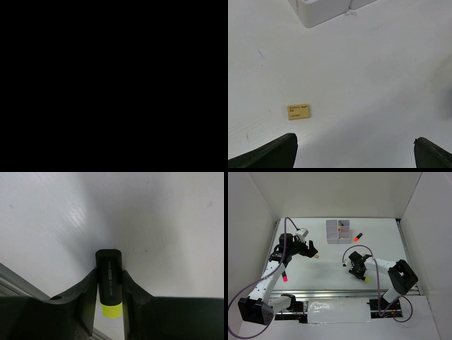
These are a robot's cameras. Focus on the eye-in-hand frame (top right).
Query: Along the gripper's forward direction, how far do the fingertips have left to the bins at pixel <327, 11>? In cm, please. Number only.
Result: 28.3
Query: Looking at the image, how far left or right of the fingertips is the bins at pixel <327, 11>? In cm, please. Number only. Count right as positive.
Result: -5.7
